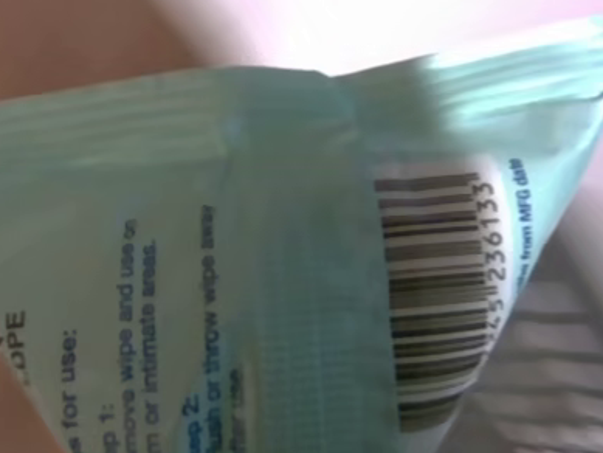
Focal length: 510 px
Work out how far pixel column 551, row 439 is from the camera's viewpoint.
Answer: 43.5 centimetres
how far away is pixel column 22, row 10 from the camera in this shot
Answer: 40.7 centimetres
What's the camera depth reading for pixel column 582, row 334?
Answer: 38.0 centimetres
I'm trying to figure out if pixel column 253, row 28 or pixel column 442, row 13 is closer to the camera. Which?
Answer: pixel column 442, row 13
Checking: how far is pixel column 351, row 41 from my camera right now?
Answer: 43.4 centimetres
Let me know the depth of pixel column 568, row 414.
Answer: 41.4 centimetres
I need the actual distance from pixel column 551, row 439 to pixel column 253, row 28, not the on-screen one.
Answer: 43.6 centimetres
